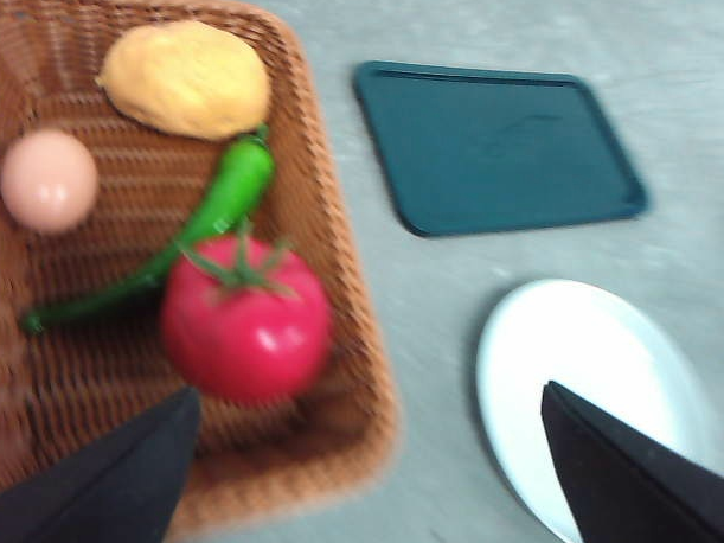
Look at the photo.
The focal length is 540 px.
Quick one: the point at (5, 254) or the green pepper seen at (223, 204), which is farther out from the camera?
Probably the green pepper seen at (223, 204).
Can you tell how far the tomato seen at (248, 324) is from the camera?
238 millimetres from the camera.
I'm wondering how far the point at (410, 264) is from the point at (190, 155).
Estimated: 165 millimetres.
